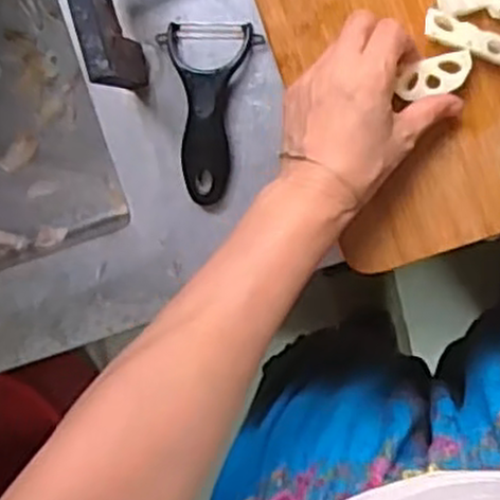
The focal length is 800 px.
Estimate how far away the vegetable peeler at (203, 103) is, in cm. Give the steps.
Endpoints: (210, 24), (207, 207)
Real span ≈ 12.3 cm
Span in pixels = sqrt((210 - 207)^2 + (207 - 24)^2) = 183 px
Depth = focal length * real span / span in pixels = 800 * 12.3 / 183 = 53.8 cm
